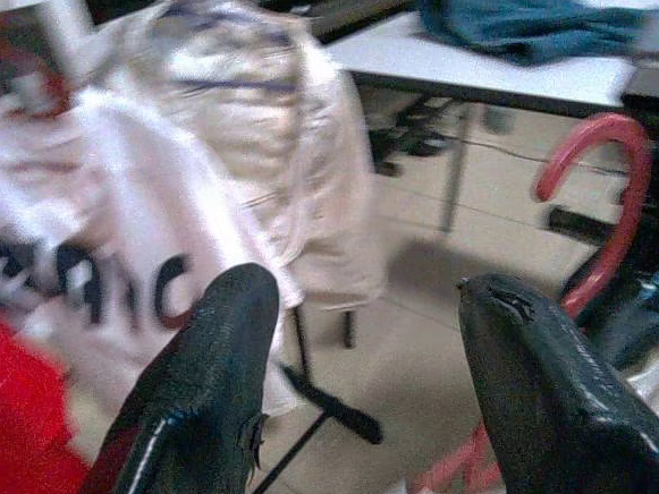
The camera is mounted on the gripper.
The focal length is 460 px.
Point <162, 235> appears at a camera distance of 0.481 meters.
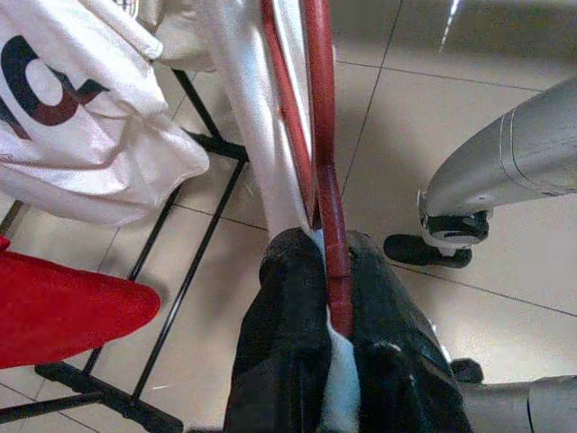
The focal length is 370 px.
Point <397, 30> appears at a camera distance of 0.995 meters.
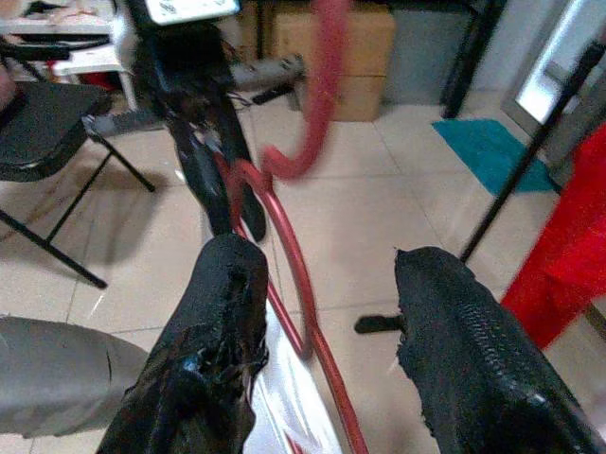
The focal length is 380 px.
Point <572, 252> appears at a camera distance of 0.380 meters.
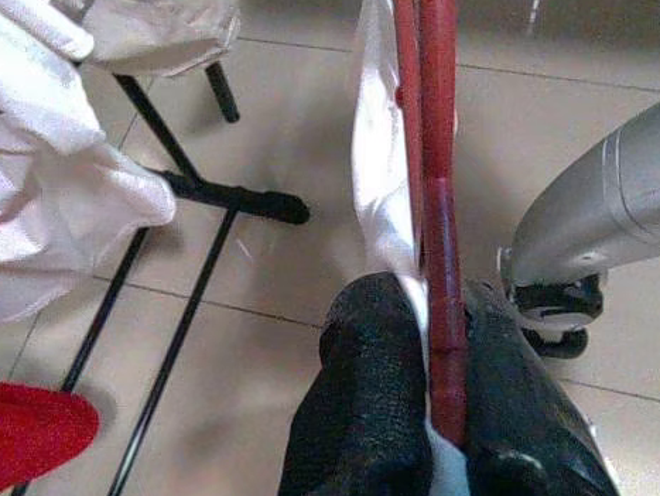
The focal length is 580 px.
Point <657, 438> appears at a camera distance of 0.765 meters.
